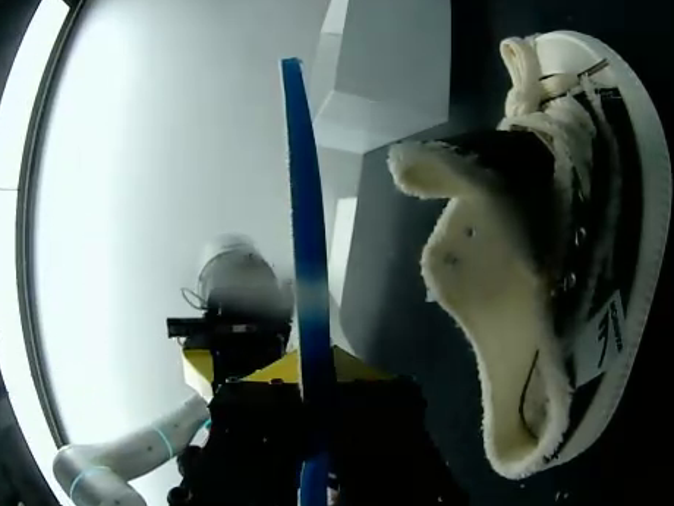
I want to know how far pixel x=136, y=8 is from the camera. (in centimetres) 108.3 cm.
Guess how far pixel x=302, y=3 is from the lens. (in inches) 48.9 in.
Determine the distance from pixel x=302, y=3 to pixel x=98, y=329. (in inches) 81.8 in.
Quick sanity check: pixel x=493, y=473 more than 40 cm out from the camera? Nope.
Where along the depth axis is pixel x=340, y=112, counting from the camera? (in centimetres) 37.3 cm.
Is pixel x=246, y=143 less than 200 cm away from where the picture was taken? Yep.
